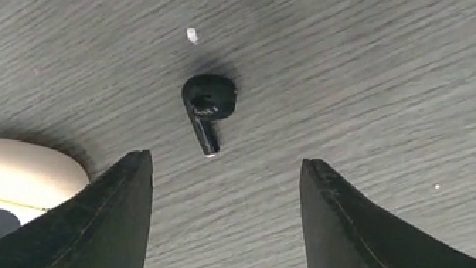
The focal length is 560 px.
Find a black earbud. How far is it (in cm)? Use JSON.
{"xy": [208, 95], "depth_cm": 17.7}
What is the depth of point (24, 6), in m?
0.19
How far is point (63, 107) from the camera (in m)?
0.20
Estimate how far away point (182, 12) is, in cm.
17.8
